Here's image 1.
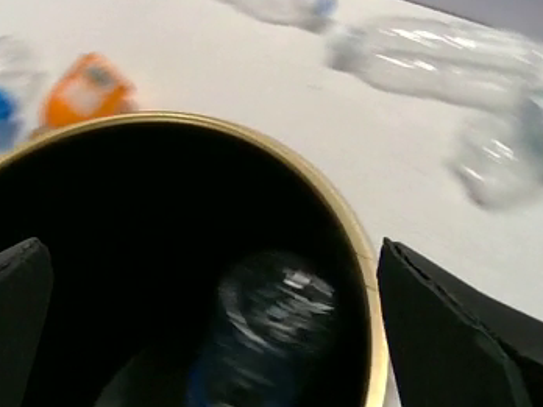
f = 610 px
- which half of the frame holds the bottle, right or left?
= right
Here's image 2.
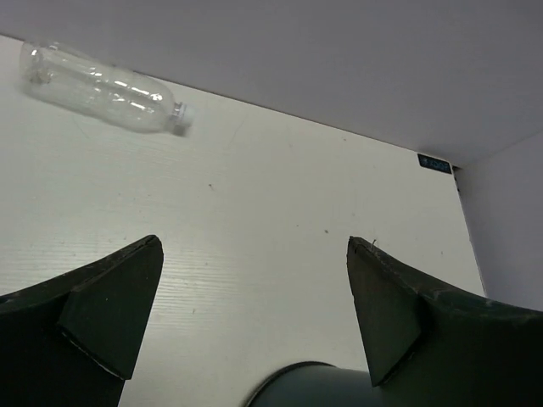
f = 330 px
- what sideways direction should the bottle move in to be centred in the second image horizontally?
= right
